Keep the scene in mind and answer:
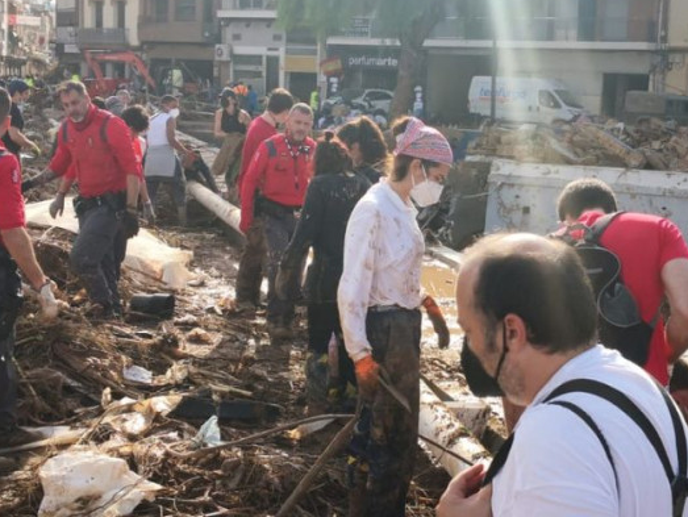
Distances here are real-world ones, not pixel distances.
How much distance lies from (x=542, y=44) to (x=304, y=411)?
3930 centimetres

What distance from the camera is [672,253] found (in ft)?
12.7

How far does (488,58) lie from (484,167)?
100 feet

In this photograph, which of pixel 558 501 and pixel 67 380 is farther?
pixel 67 380

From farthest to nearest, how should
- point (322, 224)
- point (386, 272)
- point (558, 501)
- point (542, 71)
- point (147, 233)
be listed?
point (542, 71)
point (147, 233)
point (322, 224)
point (386, 272)
point (558, 501)

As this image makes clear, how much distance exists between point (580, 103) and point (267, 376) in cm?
3679

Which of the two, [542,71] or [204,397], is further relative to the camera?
[542,71]

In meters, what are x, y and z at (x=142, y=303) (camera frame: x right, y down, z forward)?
(-1.64, 0.36, 8.33)

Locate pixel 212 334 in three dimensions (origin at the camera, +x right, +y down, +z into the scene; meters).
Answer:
(-1.04, 0.60, 8.08)

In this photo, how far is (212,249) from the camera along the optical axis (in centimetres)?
1243

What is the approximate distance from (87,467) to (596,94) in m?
41.1

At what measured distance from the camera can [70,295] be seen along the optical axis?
853cm

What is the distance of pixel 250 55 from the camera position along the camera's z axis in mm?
55002

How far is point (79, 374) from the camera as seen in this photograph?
6486 mm

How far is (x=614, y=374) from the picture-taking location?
1.85m

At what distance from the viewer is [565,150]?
18120 millimetres

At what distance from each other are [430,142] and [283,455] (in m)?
1.79

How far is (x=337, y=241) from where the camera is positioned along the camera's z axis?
598cm

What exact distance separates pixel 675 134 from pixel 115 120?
643 inches

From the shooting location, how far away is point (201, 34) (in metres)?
58.7

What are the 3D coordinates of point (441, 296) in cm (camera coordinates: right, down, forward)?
(102, 40, 1051)

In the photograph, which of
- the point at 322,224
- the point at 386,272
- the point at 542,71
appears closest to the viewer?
the point at 386,272
